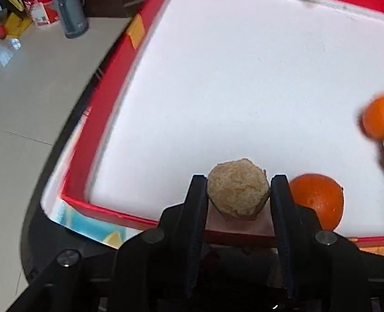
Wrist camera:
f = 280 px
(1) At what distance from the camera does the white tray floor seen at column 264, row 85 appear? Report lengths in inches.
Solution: Around 7.5 in
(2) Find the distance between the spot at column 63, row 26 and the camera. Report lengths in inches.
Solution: Around 54.0 in
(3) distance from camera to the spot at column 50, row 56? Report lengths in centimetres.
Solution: Around 136.6 cm
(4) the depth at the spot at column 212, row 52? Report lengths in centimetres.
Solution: Around 20.8 cm
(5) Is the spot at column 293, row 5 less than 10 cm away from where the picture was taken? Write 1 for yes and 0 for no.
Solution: 0
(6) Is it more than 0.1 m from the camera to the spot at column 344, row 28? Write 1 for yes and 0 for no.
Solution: 1
